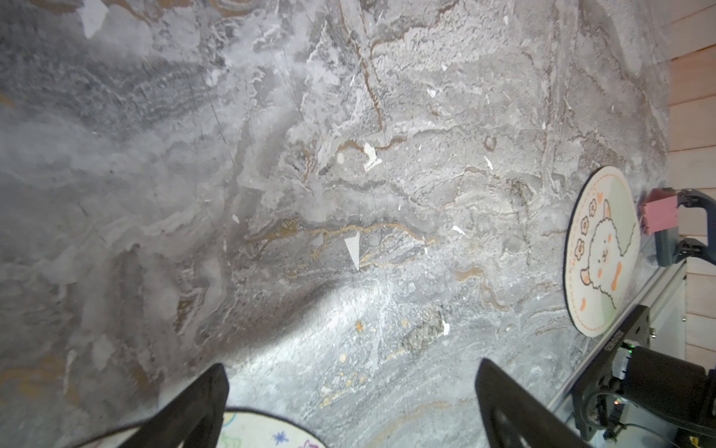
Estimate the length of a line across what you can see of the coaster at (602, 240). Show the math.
Actual size ≈ 17.9 cm
Edges: (580, 332), (620, 171)
Size in the image = √((620 - 580)² + (332 - 171)²) = 166 px
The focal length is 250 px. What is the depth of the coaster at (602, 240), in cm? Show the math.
Distance from the camera = focal length × actual size / size in the image = 250 × 17.9 / 166 = 27.0 cm
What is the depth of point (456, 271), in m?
0.176
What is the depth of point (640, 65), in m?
0.297
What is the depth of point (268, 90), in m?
0.112
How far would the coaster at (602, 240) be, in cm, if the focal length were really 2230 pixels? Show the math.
Distance from the camera = focal length × actual size / size in the image = 2230 × 17.9 / 166 = 240.5 cm
